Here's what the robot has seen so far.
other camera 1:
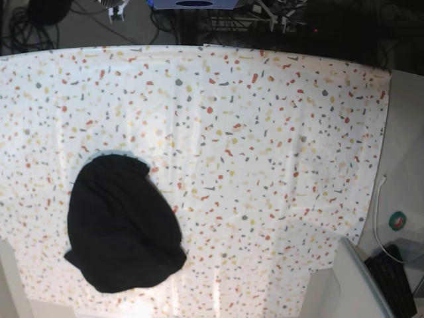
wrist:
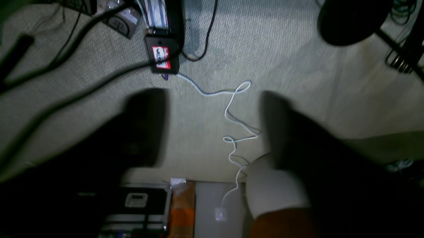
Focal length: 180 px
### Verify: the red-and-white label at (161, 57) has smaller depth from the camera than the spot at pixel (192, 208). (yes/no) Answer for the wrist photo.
yes

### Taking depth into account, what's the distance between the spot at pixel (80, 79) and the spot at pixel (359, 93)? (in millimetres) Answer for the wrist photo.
About 1161 millimeters, straight-line.

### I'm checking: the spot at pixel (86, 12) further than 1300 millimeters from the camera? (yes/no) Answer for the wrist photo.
no

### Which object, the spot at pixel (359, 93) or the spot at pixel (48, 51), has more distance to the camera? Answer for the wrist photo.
My answer is the spot at pixel (359, 93).

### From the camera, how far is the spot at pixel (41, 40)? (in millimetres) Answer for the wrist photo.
About 616 millimeters from the camera.

